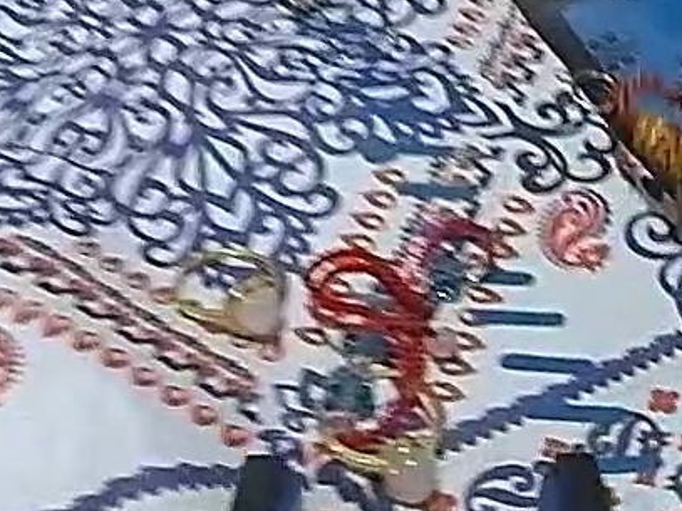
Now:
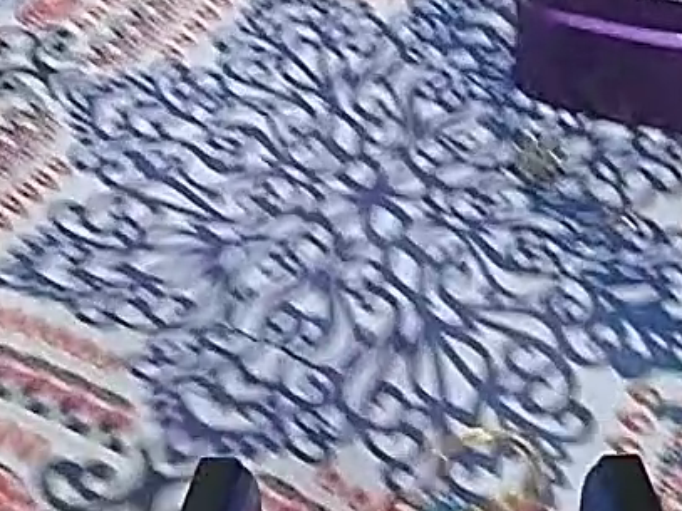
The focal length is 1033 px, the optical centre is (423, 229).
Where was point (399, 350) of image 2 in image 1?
[167, 153]
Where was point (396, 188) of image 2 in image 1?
[176, 24]
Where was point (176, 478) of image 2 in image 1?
out of view
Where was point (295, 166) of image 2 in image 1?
[91, 15]
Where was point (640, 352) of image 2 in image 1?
[387, 139]
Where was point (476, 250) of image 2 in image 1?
[242, 67]
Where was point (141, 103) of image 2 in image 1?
out of view
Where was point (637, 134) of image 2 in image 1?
out of view
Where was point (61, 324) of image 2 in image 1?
out of view
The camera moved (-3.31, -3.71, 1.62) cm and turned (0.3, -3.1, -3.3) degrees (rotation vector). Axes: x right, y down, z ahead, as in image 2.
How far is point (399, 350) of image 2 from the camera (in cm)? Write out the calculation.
Match in image 1: (167, 153)
Lens distortion: small
Corrected for the turn = (167, 153) rotated by (-0.3, 3.1, 3.3) degrees = (230, 146)
Shift in y = 146 - 350 = -204 px
Pixels from centre = 146 - 229 = -83 px
Depth = (focal length * move down - pixels from centre * move ahead) / shift = (1033 * (-3.71) - (-83) * 1.62) / (-204) = (-3832.43 - (-134.46)) / (-204) = -3697.97 / (-204) = 18.1 cm
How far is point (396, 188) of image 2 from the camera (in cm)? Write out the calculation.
Match in image 1: (176, 24)
Lens distortion: too large to triangulate
Depth ≈ 19.8 cm
